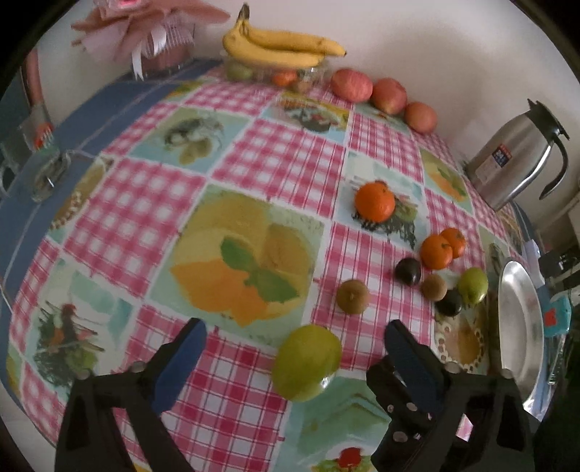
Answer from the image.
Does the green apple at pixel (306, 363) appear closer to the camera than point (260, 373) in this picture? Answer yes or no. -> Yes
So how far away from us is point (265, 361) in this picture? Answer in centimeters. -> 14.0 centimeters
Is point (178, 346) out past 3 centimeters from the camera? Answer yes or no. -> Yes
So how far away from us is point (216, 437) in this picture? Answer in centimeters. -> 10.7 centimeters
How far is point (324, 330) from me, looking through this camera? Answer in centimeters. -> 13.1 centimeters
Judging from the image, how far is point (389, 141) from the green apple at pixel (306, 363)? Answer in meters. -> 0.328 meters
